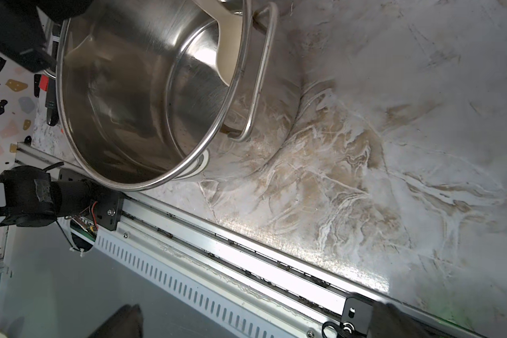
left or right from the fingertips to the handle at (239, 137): left
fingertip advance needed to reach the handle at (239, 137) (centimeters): 13
